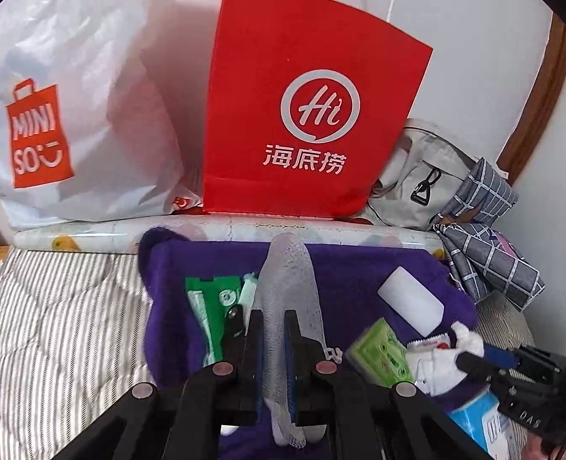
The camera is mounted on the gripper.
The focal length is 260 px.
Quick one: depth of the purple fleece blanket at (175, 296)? 21 cm
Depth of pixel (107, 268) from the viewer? 23 cm
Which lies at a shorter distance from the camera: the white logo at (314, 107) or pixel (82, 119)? Pixel (82, 119)
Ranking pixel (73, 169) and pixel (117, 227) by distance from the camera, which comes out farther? Pixel (117, 227)
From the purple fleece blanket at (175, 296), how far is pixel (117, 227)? 10 cm
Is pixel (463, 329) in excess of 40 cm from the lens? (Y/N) N
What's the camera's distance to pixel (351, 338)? 24 cm
